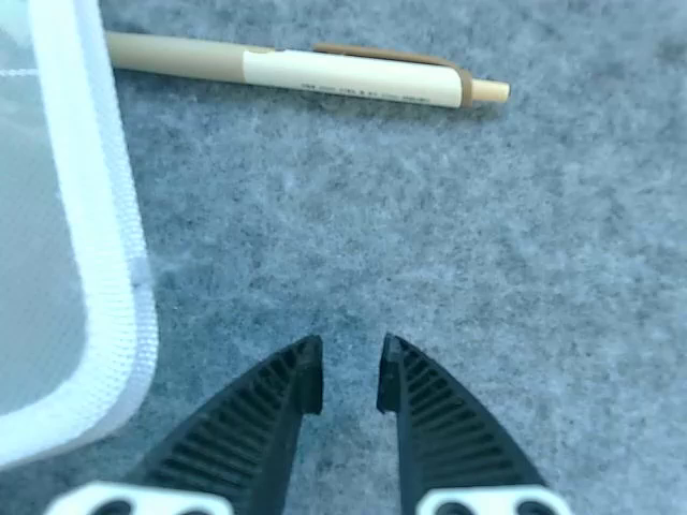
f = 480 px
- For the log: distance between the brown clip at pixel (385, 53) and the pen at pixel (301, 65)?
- 3 centimeters
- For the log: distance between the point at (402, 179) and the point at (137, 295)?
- 8 centimeters
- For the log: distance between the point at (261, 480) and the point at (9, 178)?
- 13 centimeters
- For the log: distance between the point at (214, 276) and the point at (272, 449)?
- 7 centimeters
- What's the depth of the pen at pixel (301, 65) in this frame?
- 15 centimeters
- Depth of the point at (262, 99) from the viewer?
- 16 centimeters
